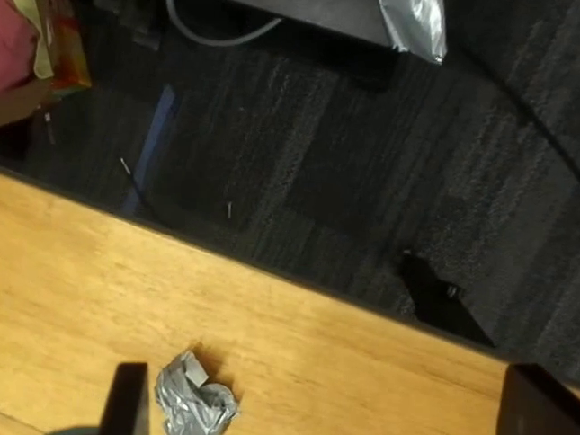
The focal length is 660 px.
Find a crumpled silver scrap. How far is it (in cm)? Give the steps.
Pixel: (194, 406)
Opposite edges: (164, 428), (213, 382)
Apparent size = √((213 − 164)² + (428 − 382)²) = 67 px
True size ≈ 4.0 cm
Distance from the camera = focal length × true size / apparent size = 660 × 4.0 / 67 = 39.4 cm
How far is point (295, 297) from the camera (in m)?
0.353
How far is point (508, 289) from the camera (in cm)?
120.8
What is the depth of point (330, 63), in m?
1.230
